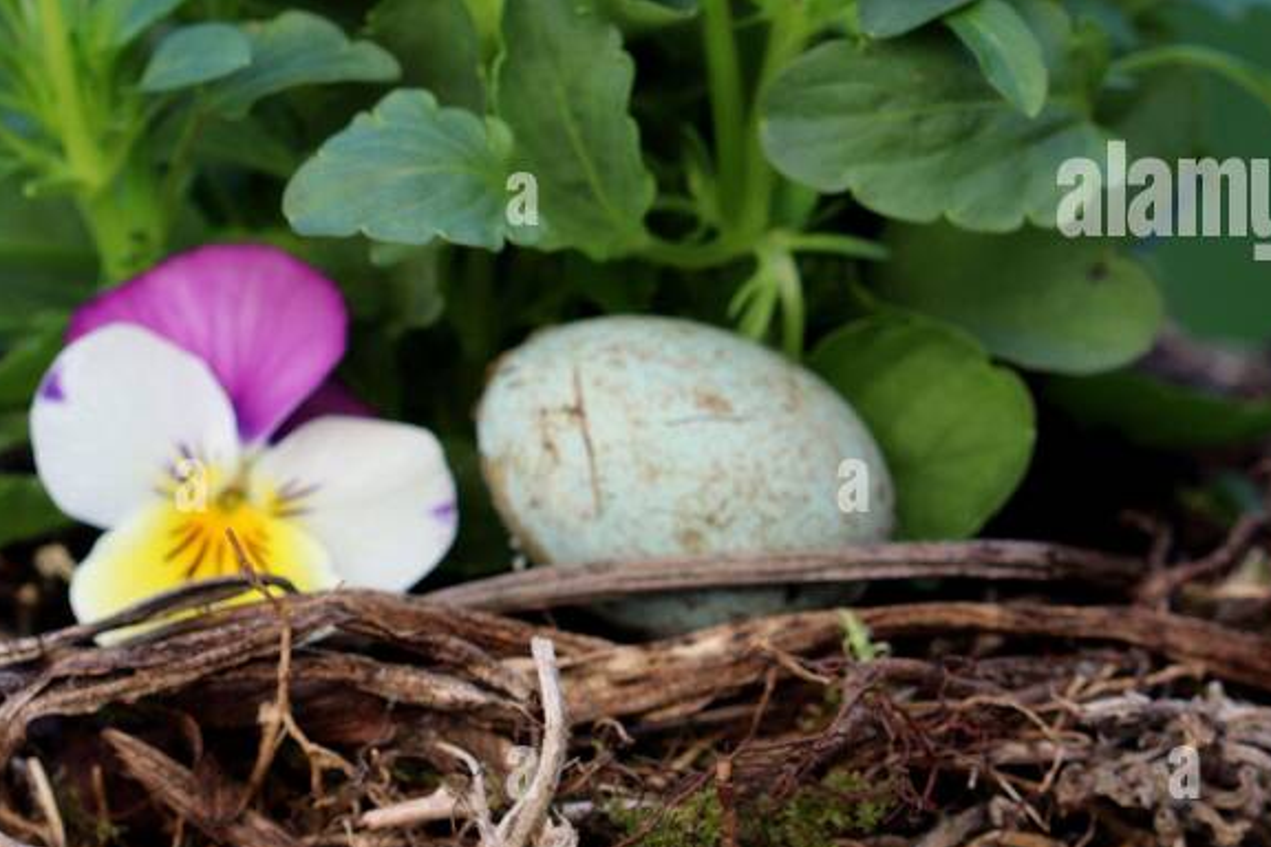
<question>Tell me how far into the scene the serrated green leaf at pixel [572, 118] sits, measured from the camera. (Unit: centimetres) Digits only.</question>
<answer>41.3</answer>
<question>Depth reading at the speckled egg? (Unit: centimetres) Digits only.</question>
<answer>41.3</answer>
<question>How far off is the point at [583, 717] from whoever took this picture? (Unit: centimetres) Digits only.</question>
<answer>40.3</answer>
